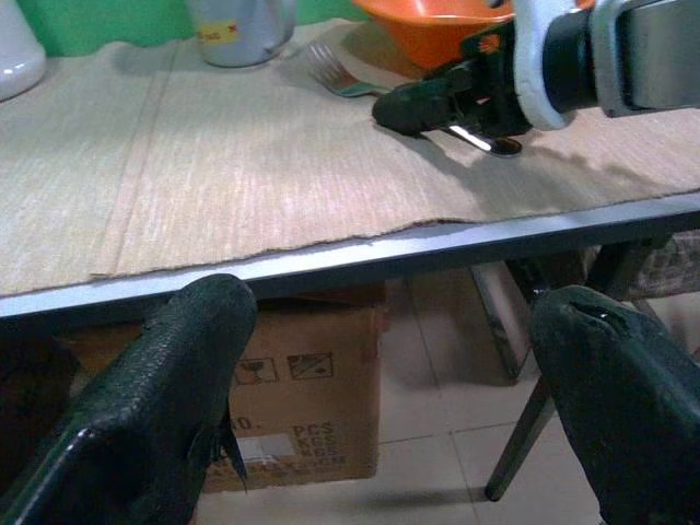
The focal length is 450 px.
How far is the brown cardboard box at pixel 318,395 from where the picture was taken (m)? A rough figure will do. Number only. -> 0.54
At what distance from the camera does the point at 128,31 appear (m)? A rough figure will do. Number only. -> 0.42
Estimate how far from the lens the point at 247,491 is. (in m) A rough figure will do. Number only. -> 0.74
Give me the direct distance from the point at 165,57 to the brown cardboard box at pixel 318,395. (in m) A rough figure will do. Number only. -> 0.40
depth from camera for the point at 326,342
(in m) A rough figure will do. Number only. -> 0.46
How far away does the point at 165,57 sit from the point where this was shot (m)? A rough figure will do. Number only. -> 0.40
